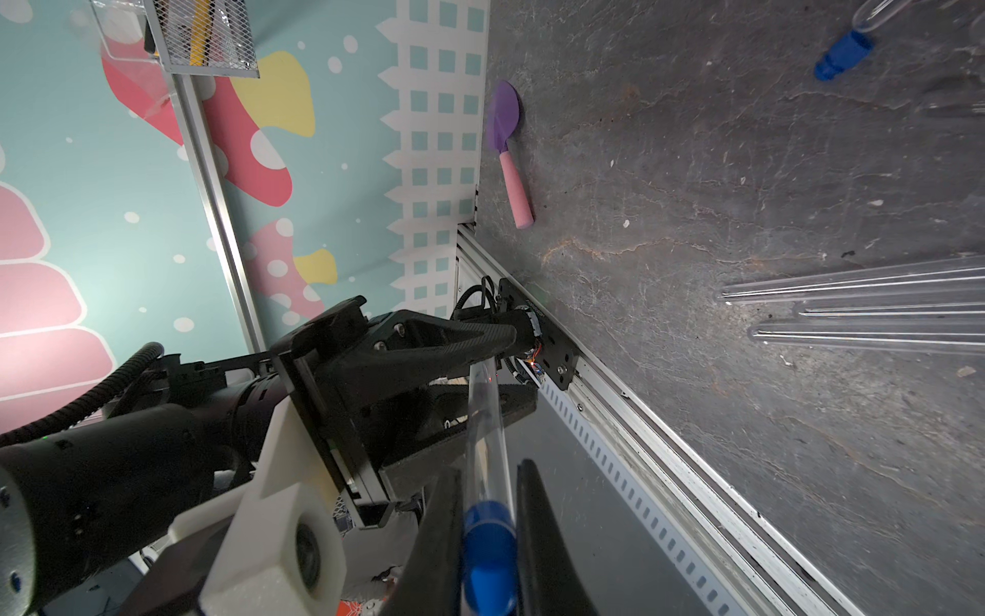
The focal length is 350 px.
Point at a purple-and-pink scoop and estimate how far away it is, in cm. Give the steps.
Pixel: (508, 159)
Endpoints: (498, 83), (515, 225)
Size in the image = sqrt((515 - 498)**2 + (225 - 83)**2) = 143 px
Real size ~ 20.0 cm
Distance from the camera = focal length * real size / size in the image = 350 * 20.0 / 143 = 49.0 cm
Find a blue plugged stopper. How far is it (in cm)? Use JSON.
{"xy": [488, 550], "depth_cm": 6.6}
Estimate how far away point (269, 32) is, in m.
0.481
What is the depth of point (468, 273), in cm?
73.6
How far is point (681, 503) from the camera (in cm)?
33.9
